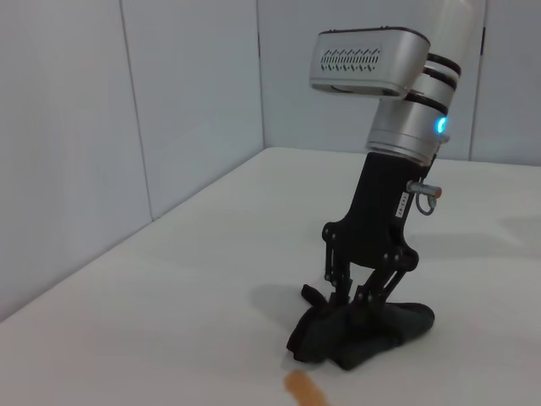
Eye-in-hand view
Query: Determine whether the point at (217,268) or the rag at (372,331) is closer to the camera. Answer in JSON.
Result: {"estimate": "rag at (372,331)"}
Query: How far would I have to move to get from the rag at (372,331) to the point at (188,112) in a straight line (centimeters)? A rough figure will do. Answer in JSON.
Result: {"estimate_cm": 47}
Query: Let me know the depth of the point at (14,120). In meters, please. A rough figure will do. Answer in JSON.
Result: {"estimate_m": 0.52}
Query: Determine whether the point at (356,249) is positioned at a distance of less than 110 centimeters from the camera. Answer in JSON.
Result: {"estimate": true}
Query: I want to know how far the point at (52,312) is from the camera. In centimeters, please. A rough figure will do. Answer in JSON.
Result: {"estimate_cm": 53}
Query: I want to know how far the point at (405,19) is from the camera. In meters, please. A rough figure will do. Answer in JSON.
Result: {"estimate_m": 0.86}
